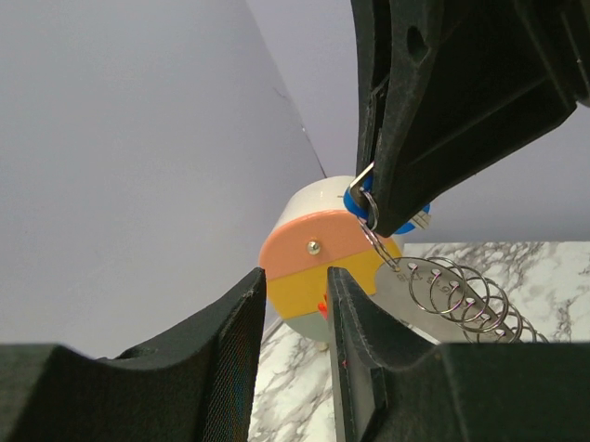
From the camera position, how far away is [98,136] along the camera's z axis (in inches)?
25.88

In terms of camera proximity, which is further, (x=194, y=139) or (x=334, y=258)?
(x=194, y=139)

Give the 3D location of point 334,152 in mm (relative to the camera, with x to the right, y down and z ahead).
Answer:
(95, -161, 949)

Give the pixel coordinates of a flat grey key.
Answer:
[390,297]

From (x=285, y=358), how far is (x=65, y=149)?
50.1 centimetres

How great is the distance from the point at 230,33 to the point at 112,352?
2.115 feet

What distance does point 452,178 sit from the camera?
0.15 metres

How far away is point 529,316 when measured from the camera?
1.858 feet

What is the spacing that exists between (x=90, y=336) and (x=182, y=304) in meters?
0.16

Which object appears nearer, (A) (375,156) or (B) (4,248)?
(A) (375,156)

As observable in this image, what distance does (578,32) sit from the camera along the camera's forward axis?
0.316 feet

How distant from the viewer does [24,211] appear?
58.6 centimetres

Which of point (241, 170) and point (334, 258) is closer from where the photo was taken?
point (334, 258)

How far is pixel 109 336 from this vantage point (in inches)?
25.72

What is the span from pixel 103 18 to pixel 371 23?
69.6 cm

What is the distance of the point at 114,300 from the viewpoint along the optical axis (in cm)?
66.2

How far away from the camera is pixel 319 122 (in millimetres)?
928

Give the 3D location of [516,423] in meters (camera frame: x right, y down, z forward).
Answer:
(0.016, 0.015, 0.029)
